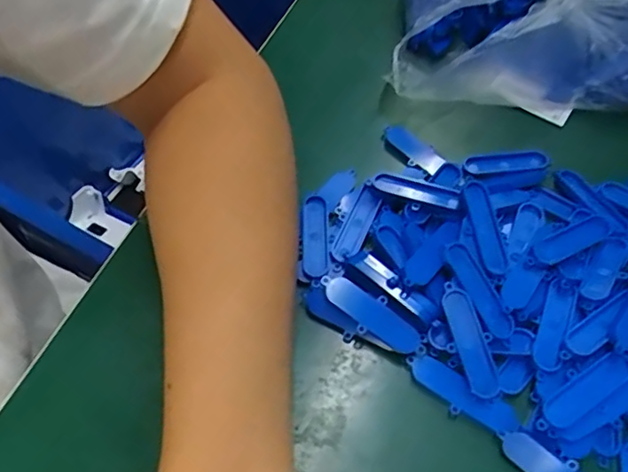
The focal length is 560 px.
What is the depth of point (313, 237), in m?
0.307
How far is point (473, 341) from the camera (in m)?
0.270
